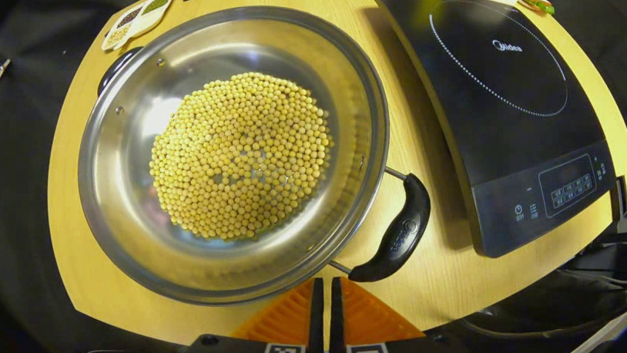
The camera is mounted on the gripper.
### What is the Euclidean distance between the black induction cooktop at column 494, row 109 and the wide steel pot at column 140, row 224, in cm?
34.3 centimetres

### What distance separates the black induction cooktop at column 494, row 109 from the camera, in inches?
6.6 inches

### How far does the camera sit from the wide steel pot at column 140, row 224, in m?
0.187 metres

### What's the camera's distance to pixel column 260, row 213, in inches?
8.0 inches

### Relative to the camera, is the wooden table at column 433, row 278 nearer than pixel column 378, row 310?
nope

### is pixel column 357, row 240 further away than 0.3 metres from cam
nope

